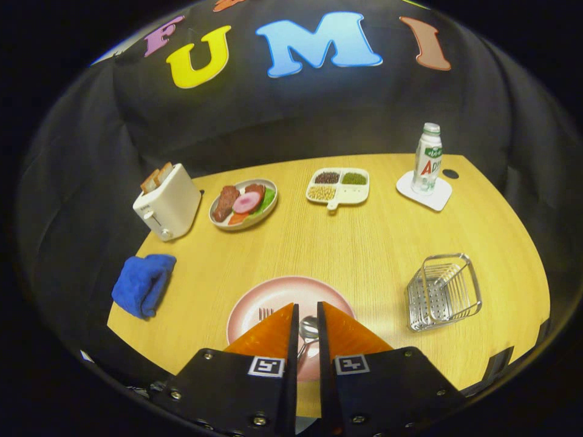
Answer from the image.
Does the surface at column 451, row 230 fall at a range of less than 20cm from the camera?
no
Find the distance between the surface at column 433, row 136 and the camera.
31.0cm
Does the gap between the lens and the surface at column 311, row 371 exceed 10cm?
yes
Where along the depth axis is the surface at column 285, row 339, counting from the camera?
8.7cm
